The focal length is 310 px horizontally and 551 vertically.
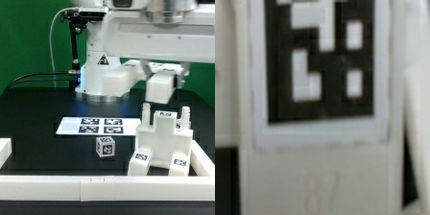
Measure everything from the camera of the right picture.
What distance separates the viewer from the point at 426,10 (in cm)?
21.0

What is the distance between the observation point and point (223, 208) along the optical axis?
0.790 feet

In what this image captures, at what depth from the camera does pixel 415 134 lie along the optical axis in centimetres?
21.9

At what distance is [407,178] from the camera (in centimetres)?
24.6

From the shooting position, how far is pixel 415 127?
0.22 meters

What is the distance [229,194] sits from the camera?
240 mm

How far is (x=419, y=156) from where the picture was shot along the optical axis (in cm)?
22.0

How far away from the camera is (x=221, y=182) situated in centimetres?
23.9
